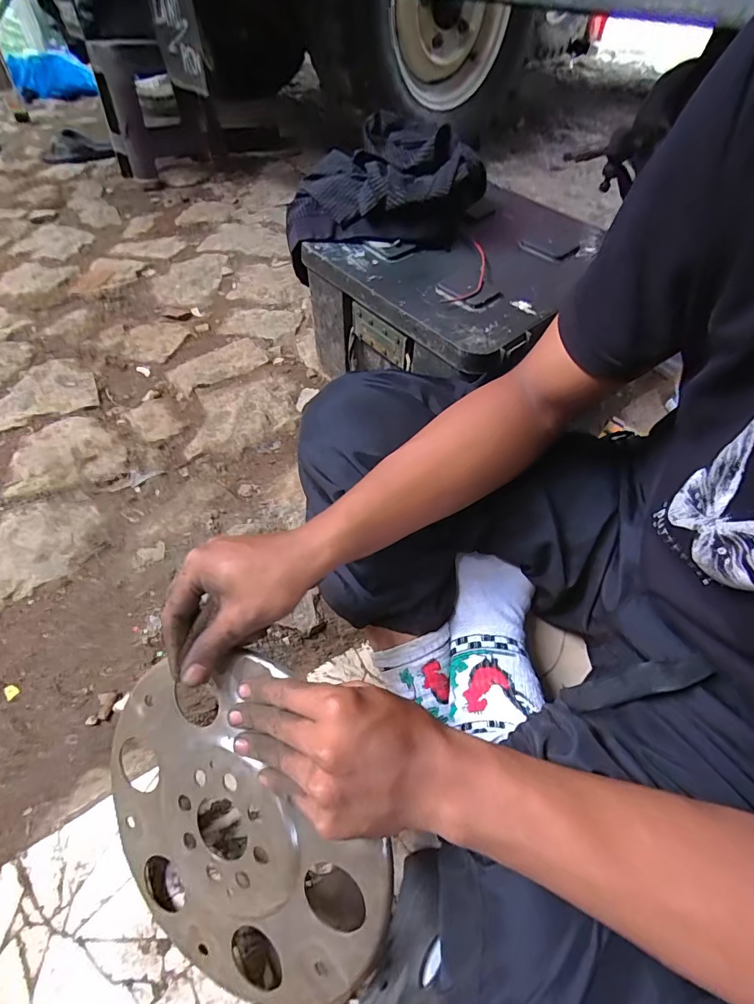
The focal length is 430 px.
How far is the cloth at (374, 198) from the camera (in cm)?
65.0
